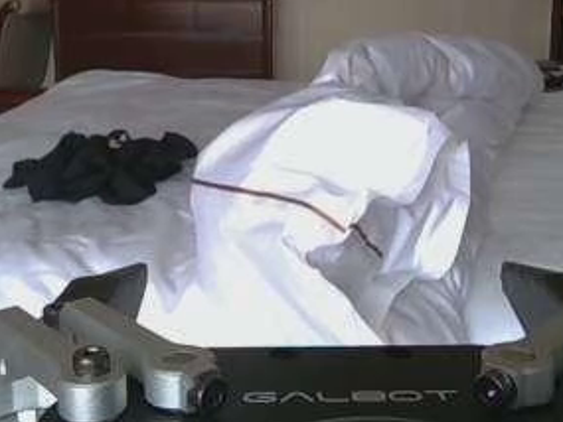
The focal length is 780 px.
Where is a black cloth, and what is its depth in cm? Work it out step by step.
Pixel: (115, 168)
Endpoints: (14, 167), (180, 167)
Span in pixels = 180 − 14 = 166 px
Actual span ≈ 26.7 cm
Distance = focal length × actual span ÷ span in pixels = 780 × 26.7 ÷ 166 = 125.5 cm
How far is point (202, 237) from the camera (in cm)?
78.9
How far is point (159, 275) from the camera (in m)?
0.903
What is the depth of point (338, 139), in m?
0.731
